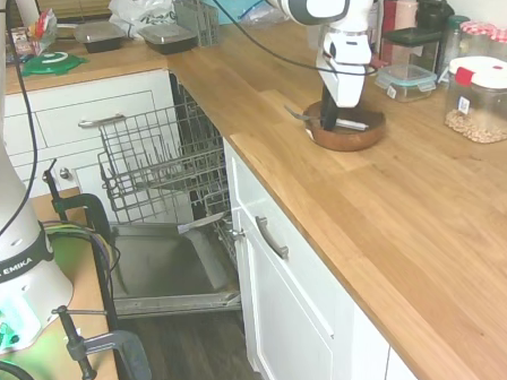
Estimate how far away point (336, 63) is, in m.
0.769
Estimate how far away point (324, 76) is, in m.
0.879
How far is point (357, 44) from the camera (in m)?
0.775
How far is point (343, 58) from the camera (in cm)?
75.3
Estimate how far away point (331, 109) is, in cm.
86.1
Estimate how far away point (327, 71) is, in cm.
85.6
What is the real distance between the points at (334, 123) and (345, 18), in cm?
21.6
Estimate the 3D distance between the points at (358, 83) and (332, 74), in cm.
7.3
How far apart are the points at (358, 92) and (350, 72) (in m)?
0.038
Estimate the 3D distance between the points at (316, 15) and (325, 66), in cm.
16.7
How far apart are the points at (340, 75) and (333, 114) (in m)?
0.126
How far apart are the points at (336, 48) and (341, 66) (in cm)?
3.2
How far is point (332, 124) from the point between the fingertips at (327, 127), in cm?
3.3
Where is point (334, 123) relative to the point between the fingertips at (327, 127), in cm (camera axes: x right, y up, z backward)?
1.2, 0.6, 3.3
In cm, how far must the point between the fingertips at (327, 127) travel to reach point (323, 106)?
4.4
